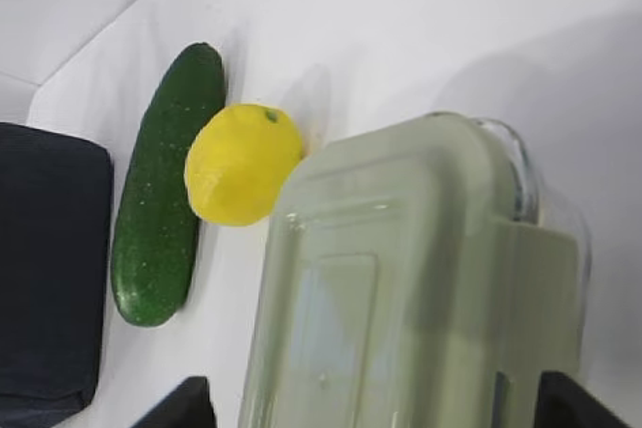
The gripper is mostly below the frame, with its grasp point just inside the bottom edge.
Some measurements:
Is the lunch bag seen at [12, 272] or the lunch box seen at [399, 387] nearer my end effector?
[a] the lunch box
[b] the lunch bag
a

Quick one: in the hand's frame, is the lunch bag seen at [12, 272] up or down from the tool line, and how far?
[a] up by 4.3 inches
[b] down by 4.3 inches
b

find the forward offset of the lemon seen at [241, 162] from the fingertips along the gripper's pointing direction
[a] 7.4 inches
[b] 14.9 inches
a

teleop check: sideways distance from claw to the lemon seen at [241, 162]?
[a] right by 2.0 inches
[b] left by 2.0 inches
b

